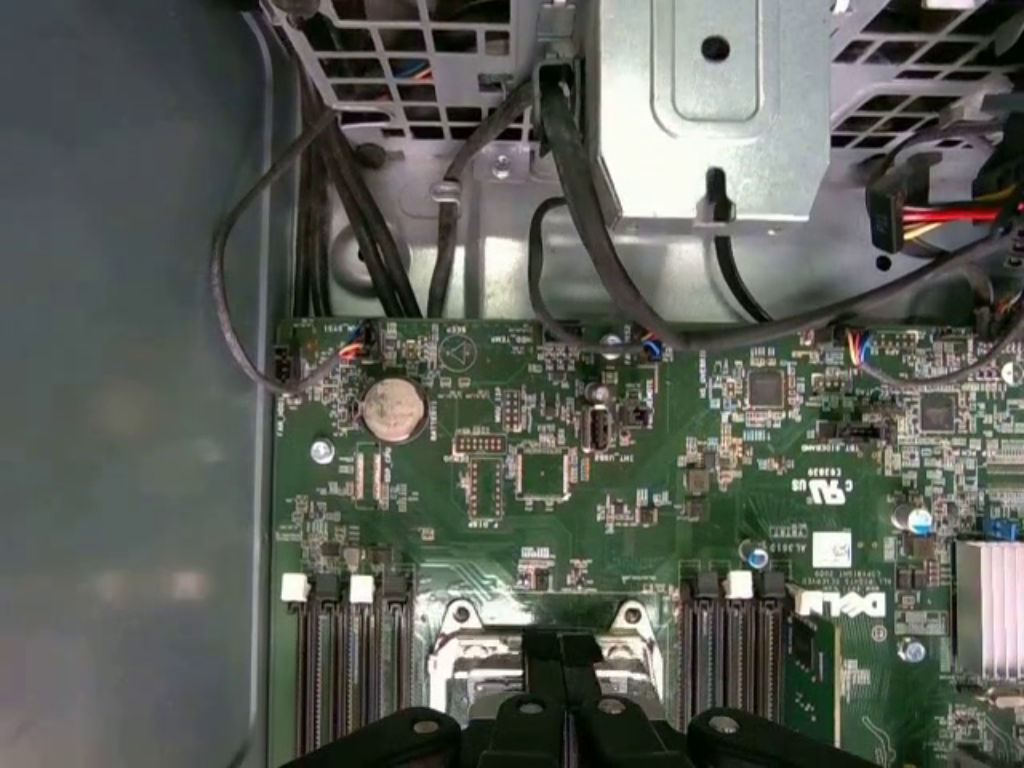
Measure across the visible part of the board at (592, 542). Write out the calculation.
Real size ≈ 22.6 cm
Edges: (273, 542), (953, 543)
Size in pixels = √((953 − 273)² + (543 − 542)²) = 680 px
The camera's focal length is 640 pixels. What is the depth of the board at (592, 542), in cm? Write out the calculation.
Distance from the camera = focal length × real size / size in pixels = 640 × 22.6 / 680 = 21.3 cm
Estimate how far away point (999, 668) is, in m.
0.20
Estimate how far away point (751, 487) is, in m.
0.21
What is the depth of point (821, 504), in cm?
20.9
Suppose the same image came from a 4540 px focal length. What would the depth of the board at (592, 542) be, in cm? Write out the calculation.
Distance from the camera = focal length × real size / size in pixels = 4540 × 22.6 / 680 = 150.9 cm
